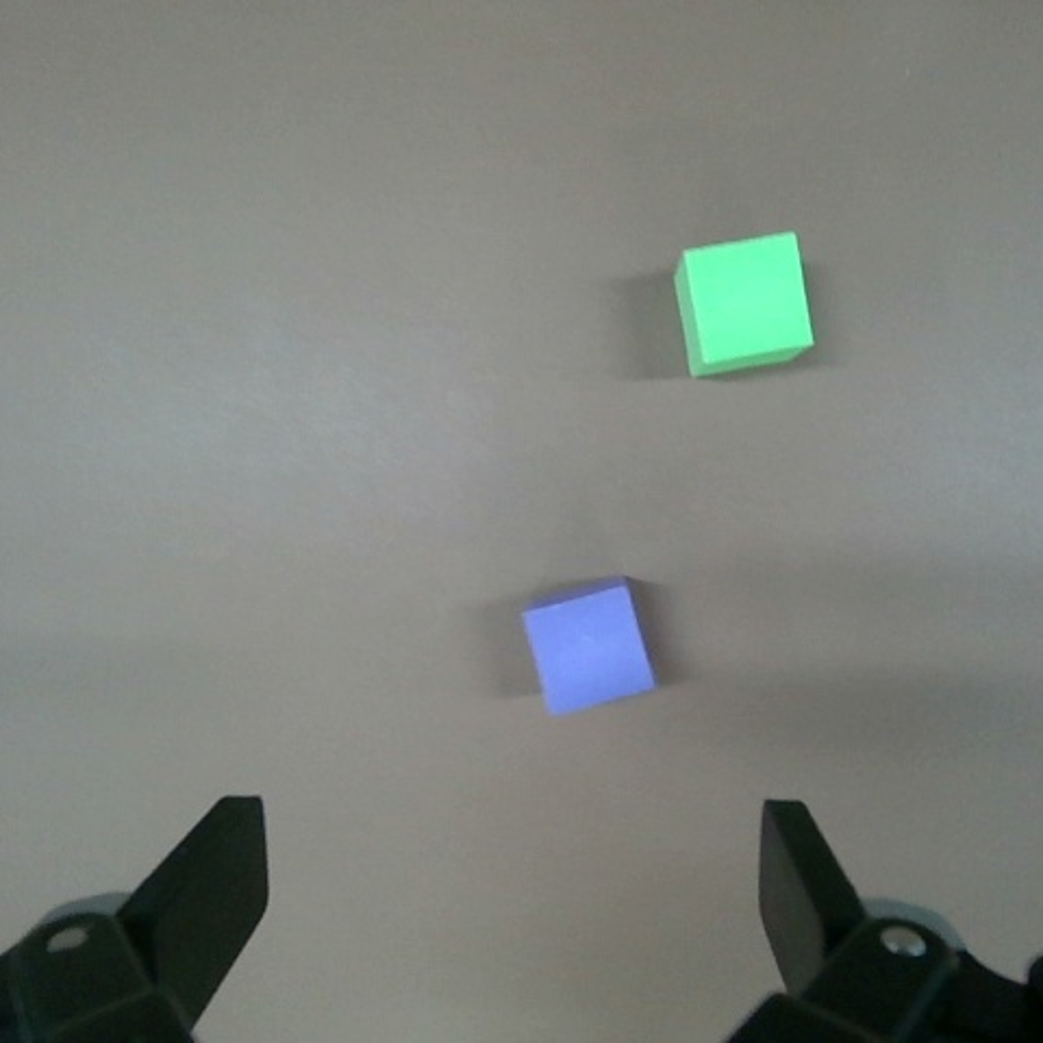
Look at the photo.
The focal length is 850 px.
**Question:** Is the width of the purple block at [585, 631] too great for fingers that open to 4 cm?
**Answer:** Yep.

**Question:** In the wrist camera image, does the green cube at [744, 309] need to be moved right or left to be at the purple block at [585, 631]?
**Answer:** Left.

